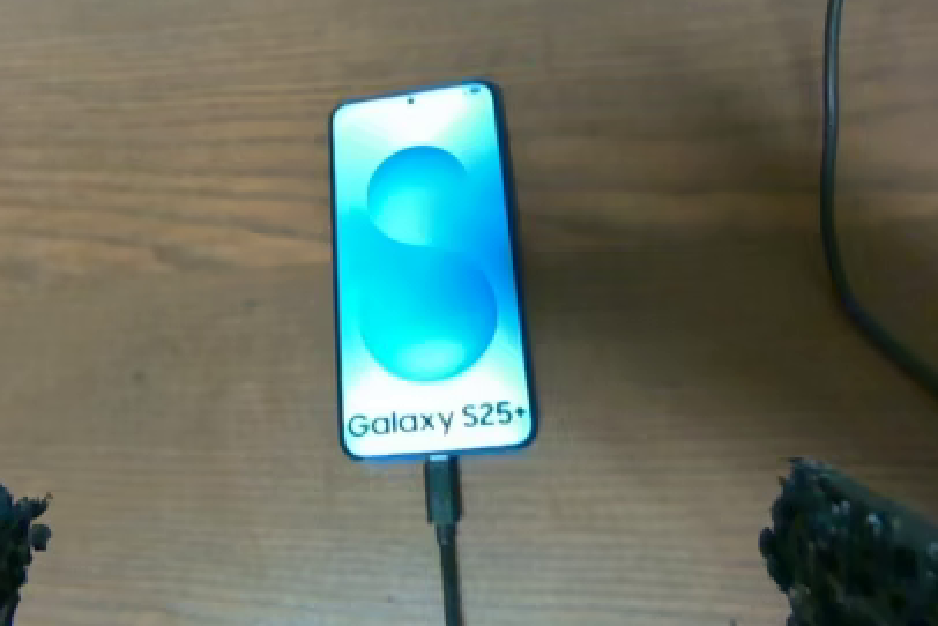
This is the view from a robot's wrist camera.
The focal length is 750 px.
> right of the claw: the phone near 430,324?
(1) No (2) Yes
(2)
> How far does the hand have to reach forward to get level with the phone near 430,324?
(1) 0.29 m (2) 0.19 m
(2)
